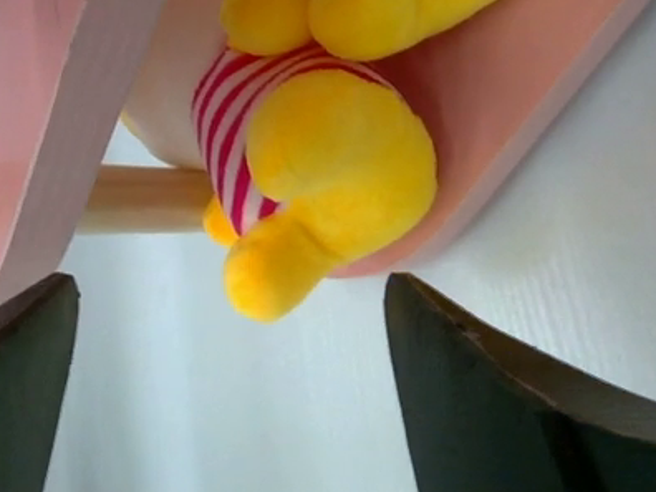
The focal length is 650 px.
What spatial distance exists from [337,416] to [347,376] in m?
0.023

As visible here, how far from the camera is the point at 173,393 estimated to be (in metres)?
0.457

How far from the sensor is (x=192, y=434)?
1.442 ft

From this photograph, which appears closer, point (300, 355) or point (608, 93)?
point (608, 93)

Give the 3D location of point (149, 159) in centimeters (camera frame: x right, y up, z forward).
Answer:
(-13.3, 6.4, 47.3)

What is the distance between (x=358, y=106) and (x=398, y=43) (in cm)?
2.7

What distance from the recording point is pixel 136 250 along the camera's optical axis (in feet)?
1.617

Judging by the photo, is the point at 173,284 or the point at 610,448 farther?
the point at 173,284

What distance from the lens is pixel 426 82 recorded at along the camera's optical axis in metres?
0.259

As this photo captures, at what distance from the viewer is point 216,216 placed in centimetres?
28.0

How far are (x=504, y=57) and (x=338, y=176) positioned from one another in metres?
0.076

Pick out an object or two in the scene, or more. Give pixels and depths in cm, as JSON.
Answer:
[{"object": "yellow toy", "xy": [338, 151], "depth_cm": 21.1}]

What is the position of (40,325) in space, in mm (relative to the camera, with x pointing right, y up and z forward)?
(-53, -15, 116)

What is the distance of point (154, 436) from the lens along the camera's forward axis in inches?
18.82

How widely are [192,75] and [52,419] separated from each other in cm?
16.5

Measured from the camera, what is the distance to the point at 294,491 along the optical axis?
0.365 m

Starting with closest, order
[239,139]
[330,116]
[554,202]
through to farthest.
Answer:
[330,116] → [239,139] → [554,202]

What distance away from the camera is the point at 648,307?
9.06 inches
